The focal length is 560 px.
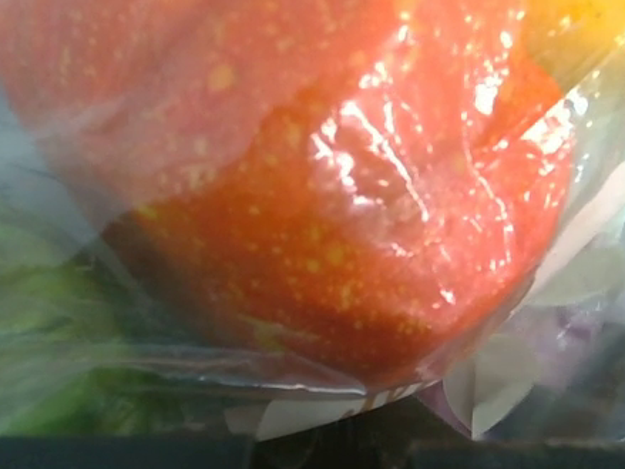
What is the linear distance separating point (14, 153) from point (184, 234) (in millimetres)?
41

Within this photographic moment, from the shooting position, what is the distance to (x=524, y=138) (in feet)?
0.280

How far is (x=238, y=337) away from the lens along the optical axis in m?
0.097

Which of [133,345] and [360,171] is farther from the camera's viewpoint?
[133,345]

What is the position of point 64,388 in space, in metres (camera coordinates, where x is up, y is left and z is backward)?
(-0.031, 0.049, -0.112)

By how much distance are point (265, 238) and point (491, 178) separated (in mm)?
35

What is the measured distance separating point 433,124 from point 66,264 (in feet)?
0.238

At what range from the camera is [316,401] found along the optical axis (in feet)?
0.299

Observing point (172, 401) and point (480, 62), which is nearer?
point (480, 62)

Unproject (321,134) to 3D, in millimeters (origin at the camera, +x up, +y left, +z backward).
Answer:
(13, -1, -77)

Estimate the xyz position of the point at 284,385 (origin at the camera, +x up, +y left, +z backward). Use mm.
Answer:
(-27, 5, -99)

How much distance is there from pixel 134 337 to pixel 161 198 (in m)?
0.036

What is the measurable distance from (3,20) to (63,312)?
51 mm

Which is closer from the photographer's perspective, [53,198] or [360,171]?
[360,171]

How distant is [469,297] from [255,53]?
4.7 cm

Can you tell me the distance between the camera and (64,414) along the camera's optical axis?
0.112m

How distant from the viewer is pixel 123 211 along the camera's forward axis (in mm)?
93

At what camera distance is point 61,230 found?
107 millimetres

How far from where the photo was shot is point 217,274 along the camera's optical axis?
0.290ft

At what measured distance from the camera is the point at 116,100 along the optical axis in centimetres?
9.0

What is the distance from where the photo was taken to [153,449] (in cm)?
3.3
